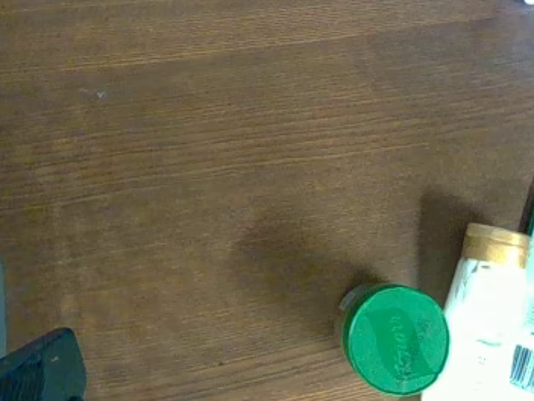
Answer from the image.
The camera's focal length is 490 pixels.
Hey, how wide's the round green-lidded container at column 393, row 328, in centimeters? Roughly 6.8 centimeters.
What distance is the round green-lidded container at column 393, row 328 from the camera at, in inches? Roughly 12.1 inches.
